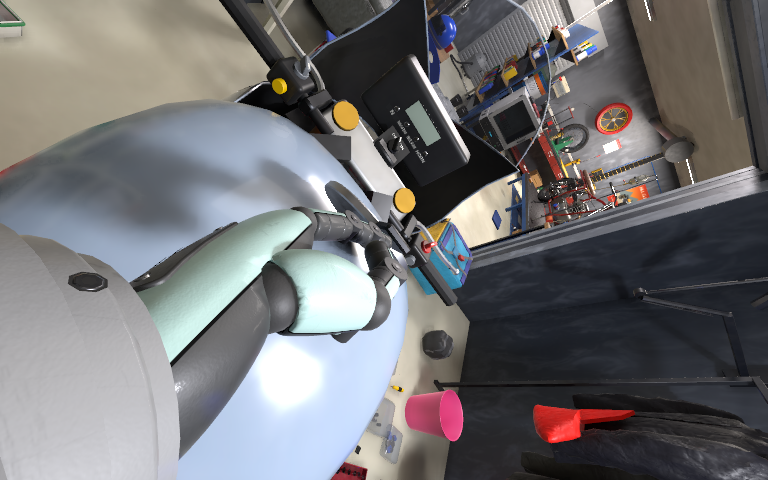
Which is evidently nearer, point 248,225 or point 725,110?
point 248,225

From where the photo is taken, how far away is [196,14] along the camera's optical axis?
157.4 centimetres

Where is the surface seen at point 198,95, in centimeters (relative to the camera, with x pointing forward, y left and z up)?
(143.8, 90.7, 70.6)

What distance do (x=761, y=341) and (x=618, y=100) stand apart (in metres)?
5.930

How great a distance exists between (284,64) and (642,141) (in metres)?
7.921

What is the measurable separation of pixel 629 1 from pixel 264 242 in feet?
24.020

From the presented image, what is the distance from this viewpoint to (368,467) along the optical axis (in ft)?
4.957

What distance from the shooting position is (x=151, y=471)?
3.7 centimetres

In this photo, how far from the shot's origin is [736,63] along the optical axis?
4.630ft

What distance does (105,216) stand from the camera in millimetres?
176

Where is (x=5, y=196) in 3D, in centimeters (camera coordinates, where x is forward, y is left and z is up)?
(17.1, 22.0, 2.5)

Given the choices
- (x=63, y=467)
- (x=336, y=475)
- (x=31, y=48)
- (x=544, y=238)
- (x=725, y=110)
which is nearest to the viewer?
(x=63, y=467)

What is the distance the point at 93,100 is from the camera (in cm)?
111.0

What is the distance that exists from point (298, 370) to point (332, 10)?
99.69 inches

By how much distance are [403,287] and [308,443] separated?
198mm

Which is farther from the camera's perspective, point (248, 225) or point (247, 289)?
point (248, 225)

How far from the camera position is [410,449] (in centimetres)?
176.4

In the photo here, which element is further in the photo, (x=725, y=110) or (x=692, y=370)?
(x=725, y=110)

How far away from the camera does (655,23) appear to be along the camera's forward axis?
414.2 cm

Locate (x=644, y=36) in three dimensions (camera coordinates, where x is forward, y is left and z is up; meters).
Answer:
(4.766, -4.220, 3.297)

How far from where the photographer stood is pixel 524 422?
1876mm

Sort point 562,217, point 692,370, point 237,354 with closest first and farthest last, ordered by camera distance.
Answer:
point 237,354
point 692,370
point 562,217

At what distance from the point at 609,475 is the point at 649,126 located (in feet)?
23.010
